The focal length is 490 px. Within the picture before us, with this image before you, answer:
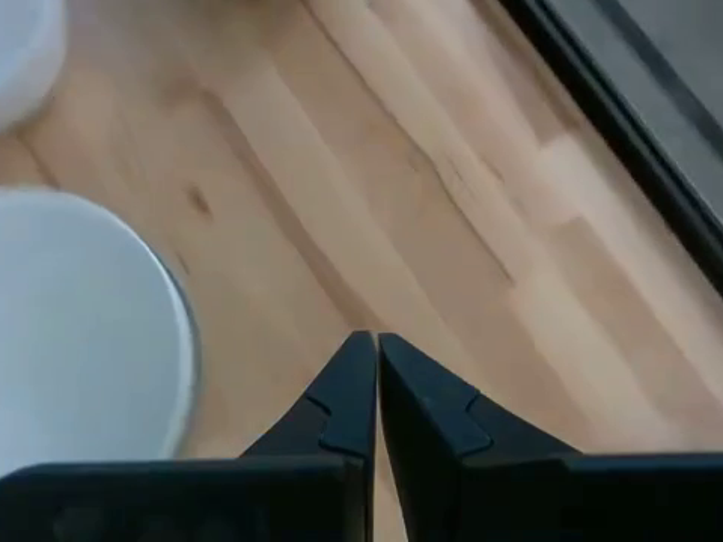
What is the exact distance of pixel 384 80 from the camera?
0.350 metres

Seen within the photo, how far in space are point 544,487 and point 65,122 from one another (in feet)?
1.145

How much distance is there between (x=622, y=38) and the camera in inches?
59.31

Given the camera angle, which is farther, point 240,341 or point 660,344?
point 660,344

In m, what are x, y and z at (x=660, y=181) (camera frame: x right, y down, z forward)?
(0.208, -0.063, 0.350)

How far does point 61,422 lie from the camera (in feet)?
0.754

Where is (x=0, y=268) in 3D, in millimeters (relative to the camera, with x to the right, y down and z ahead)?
(-166, -1, 216)

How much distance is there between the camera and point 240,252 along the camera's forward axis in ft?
0.998

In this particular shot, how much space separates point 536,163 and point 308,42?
0.604ft

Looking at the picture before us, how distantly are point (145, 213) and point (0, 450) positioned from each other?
0.148 meters

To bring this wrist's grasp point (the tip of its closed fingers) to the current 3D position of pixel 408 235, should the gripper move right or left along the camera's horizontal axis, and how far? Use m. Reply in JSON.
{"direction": "right", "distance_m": 0.025}

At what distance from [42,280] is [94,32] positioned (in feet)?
0.639

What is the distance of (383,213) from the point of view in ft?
1.071

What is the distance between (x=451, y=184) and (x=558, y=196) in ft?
0.258

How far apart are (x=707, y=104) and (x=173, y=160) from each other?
5.610 ft

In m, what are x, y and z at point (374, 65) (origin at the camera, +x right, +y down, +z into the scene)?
(0.009, -0.147, 0.351)

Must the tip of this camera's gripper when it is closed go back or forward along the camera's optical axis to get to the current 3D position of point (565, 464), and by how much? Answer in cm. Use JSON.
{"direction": "back", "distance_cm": 6.9}

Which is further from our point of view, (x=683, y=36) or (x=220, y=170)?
(x=683, y=36)

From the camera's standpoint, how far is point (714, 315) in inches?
13.78

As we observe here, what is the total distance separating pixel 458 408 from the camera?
7.2 centimetres

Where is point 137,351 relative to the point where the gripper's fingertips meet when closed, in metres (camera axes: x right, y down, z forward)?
(-0.111, 0.020, 0.116)

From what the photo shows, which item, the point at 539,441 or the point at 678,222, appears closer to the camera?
the point at 539,441

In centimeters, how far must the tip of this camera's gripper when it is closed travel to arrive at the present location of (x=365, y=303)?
20.1

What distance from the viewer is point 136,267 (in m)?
0.219

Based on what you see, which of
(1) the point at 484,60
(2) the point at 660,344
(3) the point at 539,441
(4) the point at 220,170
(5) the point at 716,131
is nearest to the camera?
(3) the point at 539,441

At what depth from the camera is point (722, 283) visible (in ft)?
1.155

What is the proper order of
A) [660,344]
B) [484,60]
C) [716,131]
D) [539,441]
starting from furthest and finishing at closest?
[716,131] > [484,60] > [660,344] > [539,441]
